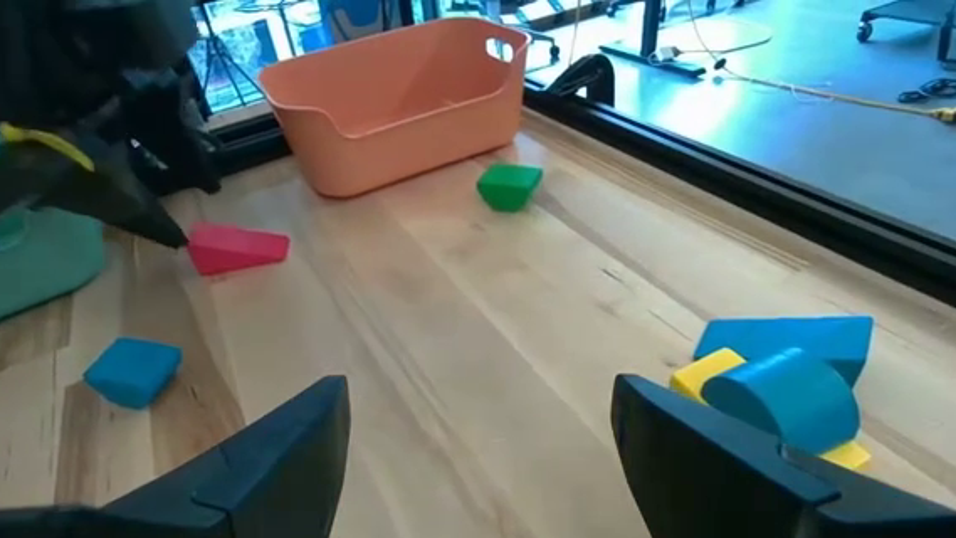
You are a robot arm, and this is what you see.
<question>To reach the green block seen at (x=509, y=182), does the small blue block seen at (x=131, y=370) need to go left or right, judging by the image?
a: right b: left</question>
<answer>a</answer>
<question>If the camera stays put, does the red block seen at (x=229, y=249) need to go right or left to end up horizontally centred?
a: left b: right</question>
<answer>b</answer>
<question>Vertically in the frame, which direction is the green block seen at (x=509, y=182) from the small blue block seen at (x=131, y=370): down or up?
a: up b: down</question>
<answer>a</answer>
<question>Would you say the green block seen at (x=509, y=182) is wider than 0.069m?
a: Yes b: No</question>
<answer>b</answer>
<question>Looking at the picture, is the red block seen at (x=229, y=249) down or up from the small blue block seen at (x=131, y=370)? Just say which.
a: down b: up</question>
<answer>b</answer>
